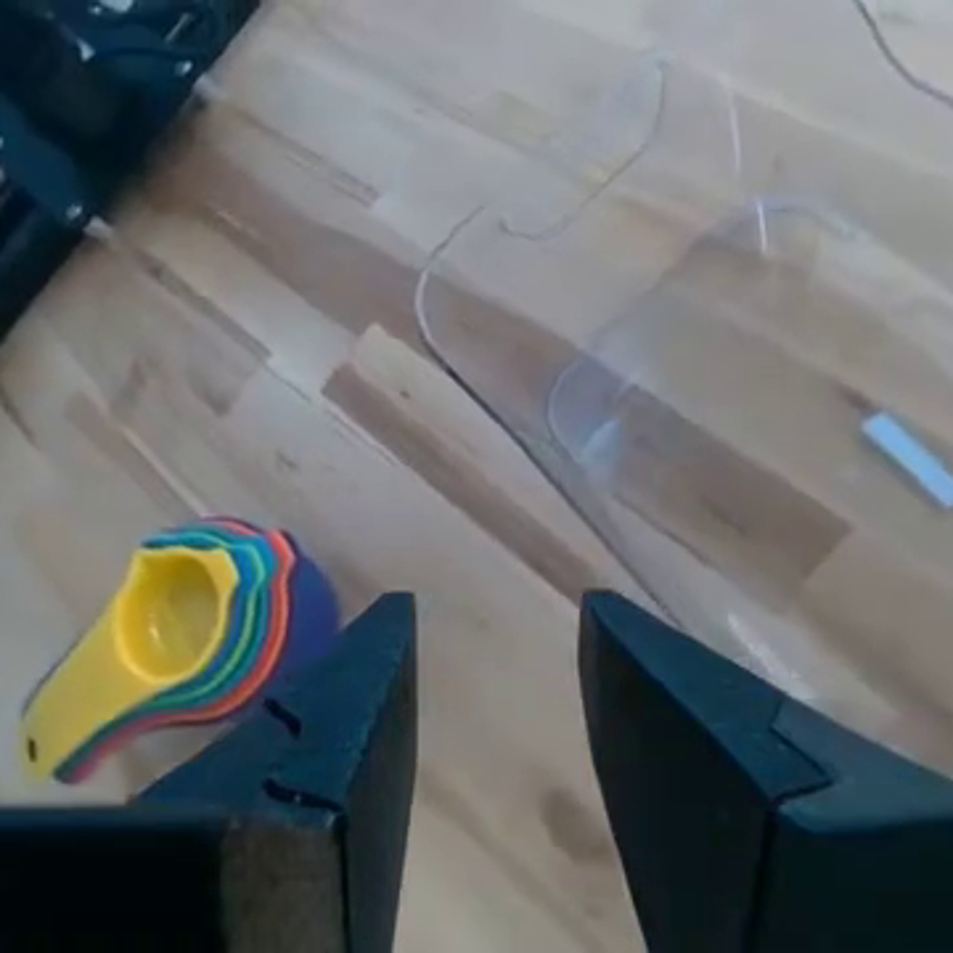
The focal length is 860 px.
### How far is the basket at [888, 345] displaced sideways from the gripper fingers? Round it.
17 cm right

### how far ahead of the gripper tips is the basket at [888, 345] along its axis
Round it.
23 cm

